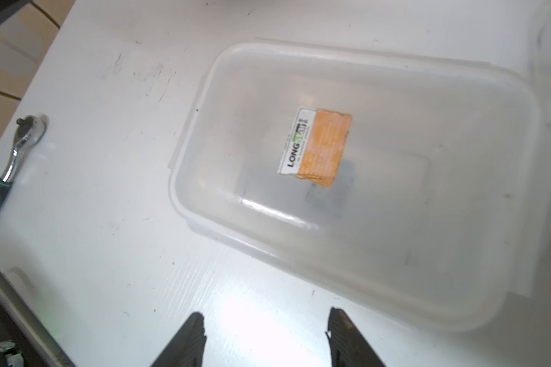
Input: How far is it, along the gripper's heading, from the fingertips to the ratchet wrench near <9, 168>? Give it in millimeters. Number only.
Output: 244
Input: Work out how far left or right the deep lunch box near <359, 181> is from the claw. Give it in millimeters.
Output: 77 to the right
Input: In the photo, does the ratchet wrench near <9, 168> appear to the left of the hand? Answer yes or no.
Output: yes
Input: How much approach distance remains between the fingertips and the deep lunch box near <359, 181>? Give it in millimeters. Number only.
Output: 114
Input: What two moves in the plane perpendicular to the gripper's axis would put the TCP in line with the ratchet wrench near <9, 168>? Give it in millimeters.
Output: 356 to the left, 32 down
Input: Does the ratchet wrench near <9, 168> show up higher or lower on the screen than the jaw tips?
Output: higher
